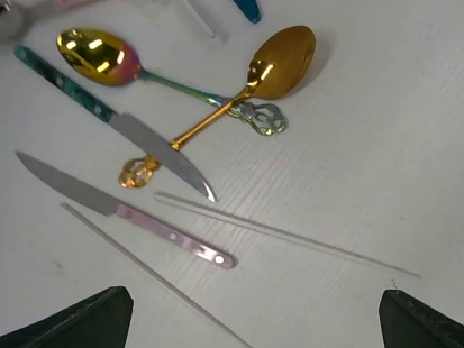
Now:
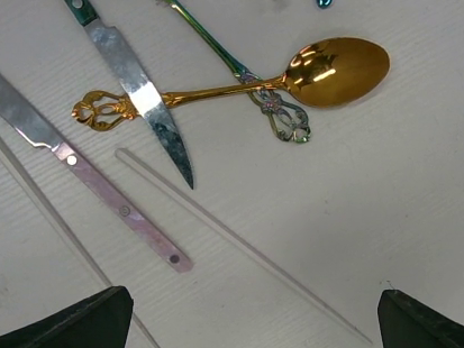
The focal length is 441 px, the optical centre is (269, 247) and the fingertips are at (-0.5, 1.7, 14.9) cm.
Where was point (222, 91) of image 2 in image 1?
[209, 120]
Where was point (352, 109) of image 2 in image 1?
[311, 85]
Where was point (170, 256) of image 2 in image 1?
[216, 259]
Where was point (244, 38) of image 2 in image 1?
[209, 75]
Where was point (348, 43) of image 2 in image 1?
[280, 36]
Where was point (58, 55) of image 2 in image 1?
[100, 149]
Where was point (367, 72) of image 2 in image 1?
[301, 50]
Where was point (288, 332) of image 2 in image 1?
[338, 292]
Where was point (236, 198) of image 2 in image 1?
[249, 195]
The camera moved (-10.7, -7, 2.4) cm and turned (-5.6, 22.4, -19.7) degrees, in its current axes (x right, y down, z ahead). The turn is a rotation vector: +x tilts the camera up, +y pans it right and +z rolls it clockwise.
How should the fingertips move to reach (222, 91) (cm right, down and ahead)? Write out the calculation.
Match in image 1: (209, 120)
Lens distortion: small
Without the rotation = (209, 120) rotated by (5.6, -22.4, 19.7) degrees = (77, 5)
Shift in x = 77 - 222 = -145 px
Pixels from centre = 77 - 269 = -192 px
Depth = (focal length · move right - pixels from centre · move ahead) / shift = (441 · (-10.7) - (-192) · 2.4) / (-145) = (-4718.7 - (-460.8)) / (-145) = -4257.9 / (-145) = 29.4 cm
Right of the camera = (x - centre x) · depth / focal length = (222 - 269) · 29.4 / 441 = -3.1 cm
Down from the camera = (y - centre y) · depth / focal length = (91 - 247) · 29.4 / 441 = -10.4 cm
From the fingertips = (right, down, depth) - fingertips = (-3.1, -10.4, 29.4) - (-0.5, 1.7, 14.9) = (-2.6, -12.1, 14.5) cm
Would the fingertips close on that exact spot? no
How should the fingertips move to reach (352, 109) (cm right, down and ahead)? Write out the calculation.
Match in image 1: (311, 85)
Lens distortion: small
Without the rotation = (311, 85) rotated by (5.6, -22.4, 19.7) degrees = (201, 26)
Shift in x = 201 - 352 = -151 px
Pixels from centre = 201 - 269 = -68 px
Depth = (focal length · move right - pixels from centre · move ahead) / shift = (441 · (-10.7) - (-68) · 2.4) / (-151) = (-4718.7 - (-163.2)) / (-151) = -4555.5 / (-151) = 30.2 cm
Right of the camera = (x - centre x) · depth / focal length = (352 - 269) · 30.2 / 441 = 5.7 cm
Down from the camera = (y - centre y) · depth / focal length = (109 - 247) · 30.2 / 441 = -9.5 cm
From the fingertips = (right, down, depth) - fingertips = (5.7, -9.5, 30.2) - (-0.5, 1.7, 14.9) = (6.2, -11.2, 15.3) cm
Would the fingertips close on that exact spot? no
